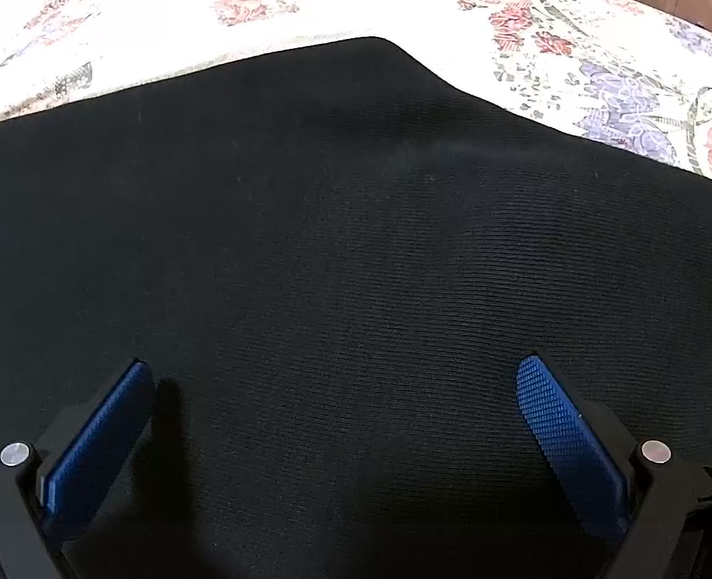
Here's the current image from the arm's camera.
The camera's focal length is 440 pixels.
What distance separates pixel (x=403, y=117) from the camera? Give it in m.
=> Approximately 0.151 m
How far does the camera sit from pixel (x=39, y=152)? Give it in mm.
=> Approximately 167 mm
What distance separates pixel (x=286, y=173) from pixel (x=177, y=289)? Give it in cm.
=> Approximately 5.5 cm
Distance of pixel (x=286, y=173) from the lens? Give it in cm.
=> Approximately 14.6 cm
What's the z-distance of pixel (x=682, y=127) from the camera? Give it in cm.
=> Approximately 18.3 cm
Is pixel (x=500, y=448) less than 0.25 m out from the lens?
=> Yes
